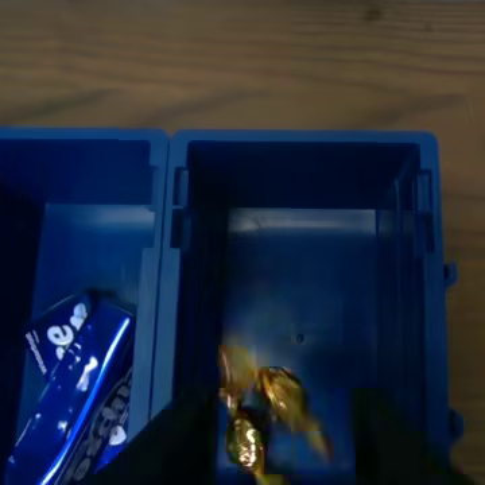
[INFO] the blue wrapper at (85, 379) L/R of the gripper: left
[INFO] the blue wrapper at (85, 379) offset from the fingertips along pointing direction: 0.063 meters
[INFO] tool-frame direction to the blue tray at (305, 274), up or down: down
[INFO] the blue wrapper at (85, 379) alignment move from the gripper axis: left 0.088 meters, then down 0.064 meters
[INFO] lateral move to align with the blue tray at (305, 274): right 0.006 meters
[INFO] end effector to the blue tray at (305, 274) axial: 0.129 meters
